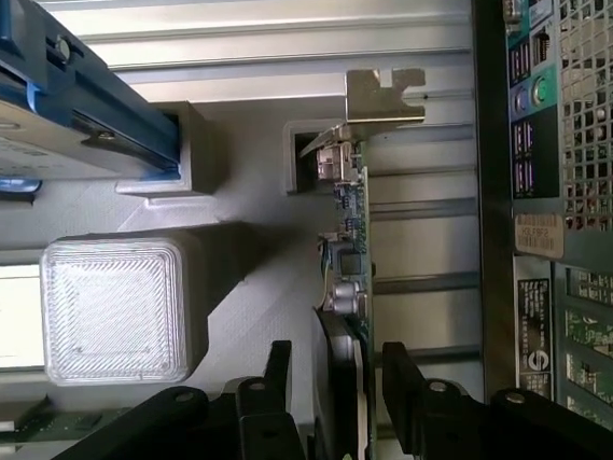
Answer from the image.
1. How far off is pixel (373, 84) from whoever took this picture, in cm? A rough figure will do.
About 10 cm from the camera.
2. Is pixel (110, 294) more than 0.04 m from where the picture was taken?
yes
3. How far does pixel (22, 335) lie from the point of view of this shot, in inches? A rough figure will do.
It's about 8 in away.
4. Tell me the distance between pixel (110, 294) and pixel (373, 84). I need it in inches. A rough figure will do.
Roughly 3 in in a straight line.
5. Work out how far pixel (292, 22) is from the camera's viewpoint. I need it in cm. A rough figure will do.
The depth is 22 cm.
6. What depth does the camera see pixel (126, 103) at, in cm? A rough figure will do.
Roughly 13 cm from the viewpoint.
